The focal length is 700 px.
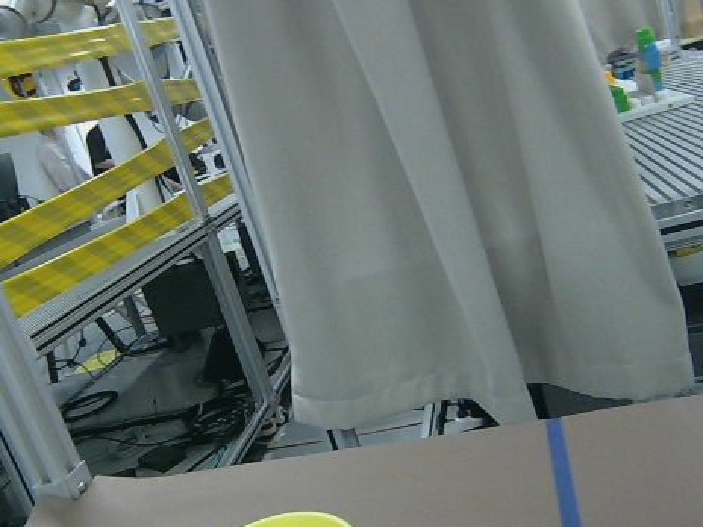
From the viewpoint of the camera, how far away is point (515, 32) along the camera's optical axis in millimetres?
908

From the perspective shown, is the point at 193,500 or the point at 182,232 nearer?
the point at 193,500

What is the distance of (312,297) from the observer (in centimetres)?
106.5

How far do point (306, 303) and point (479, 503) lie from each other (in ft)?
2.167

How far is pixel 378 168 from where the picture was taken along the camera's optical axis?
1018 millimetres

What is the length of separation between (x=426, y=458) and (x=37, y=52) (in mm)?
1601

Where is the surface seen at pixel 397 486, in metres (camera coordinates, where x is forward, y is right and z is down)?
(0.468, 0.031, 0.149)

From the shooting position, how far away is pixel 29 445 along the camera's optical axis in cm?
54.7

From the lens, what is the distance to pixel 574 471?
429 mm

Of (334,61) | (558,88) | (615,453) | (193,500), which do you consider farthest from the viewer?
(334,61)

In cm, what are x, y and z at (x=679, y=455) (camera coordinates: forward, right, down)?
(41.4, 18.9, 11.1)

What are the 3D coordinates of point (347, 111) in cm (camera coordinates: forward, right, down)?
(101.0, -0.6, -21.7)

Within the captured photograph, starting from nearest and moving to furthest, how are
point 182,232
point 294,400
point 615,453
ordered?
point 615,453 → point 294,400 → point 182,232

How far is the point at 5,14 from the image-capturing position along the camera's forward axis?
1.765 metres

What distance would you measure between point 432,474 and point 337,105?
660 mm

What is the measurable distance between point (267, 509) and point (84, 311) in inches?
47.37

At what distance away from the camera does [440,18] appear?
953 mm

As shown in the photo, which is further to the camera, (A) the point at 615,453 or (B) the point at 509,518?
(A) the point at 615,453

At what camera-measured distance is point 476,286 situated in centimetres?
94.7

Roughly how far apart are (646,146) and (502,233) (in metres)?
0.493

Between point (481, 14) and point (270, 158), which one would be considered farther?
point (270, 158)

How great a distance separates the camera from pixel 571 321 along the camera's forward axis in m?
1.002

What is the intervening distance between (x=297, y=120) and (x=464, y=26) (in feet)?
0.852
